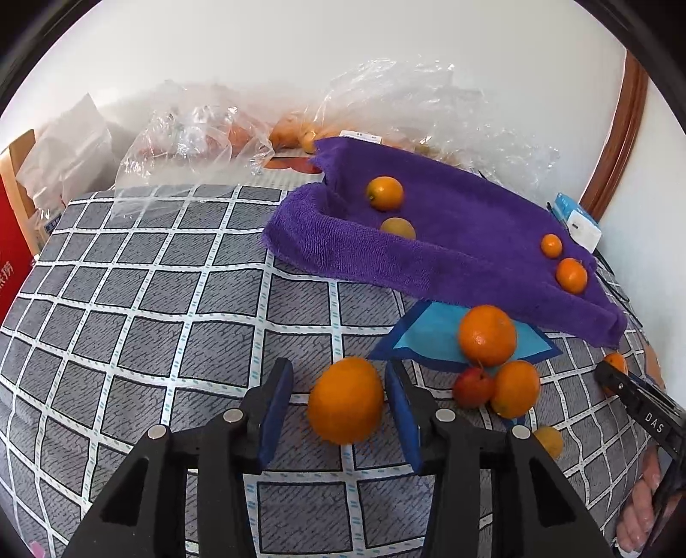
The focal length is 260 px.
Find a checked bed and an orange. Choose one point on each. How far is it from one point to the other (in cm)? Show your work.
Checked bed: pixel (128, 343), depth: about 11.1 cm
Orange: pixel (344, 401), depth: about 9.3 cm
Gap across the image: about 12.0 cm
Depth gap = 11.1 - 9.3 = 1.8 cm
Straight-line distance = sqrt(gap across the image^2 + depth gap^2) = sqrt(12.0^2 + 1.8^2) = 12.1 cm
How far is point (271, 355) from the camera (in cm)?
12.5
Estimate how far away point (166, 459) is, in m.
0.053
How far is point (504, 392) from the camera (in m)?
0.113
